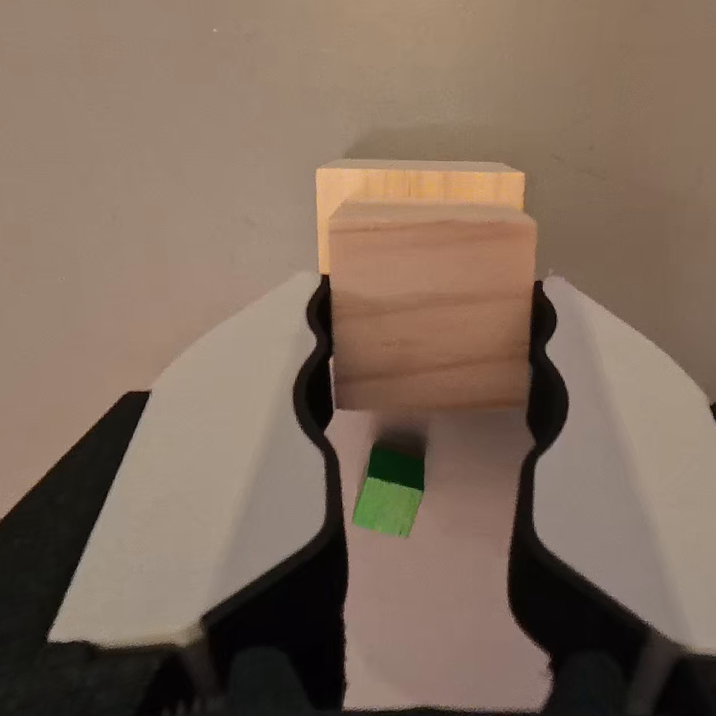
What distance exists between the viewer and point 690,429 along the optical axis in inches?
3.26

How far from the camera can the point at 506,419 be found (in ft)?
0.730

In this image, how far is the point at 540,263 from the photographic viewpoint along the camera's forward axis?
0.664 feet

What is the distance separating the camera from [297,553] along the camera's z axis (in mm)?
72

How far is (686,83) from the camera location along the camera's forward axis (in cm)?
17.8

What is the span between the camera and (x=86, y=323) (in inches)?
8.92

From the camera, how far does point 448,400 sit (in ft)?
0.413

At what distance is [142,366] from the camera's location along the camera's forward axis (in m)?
0.230

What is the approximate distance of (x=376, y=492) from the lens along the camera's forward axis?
8.44 inches

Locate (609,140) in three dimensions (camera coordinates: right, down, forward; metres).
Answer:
(0.080, -0.069, 0.187)
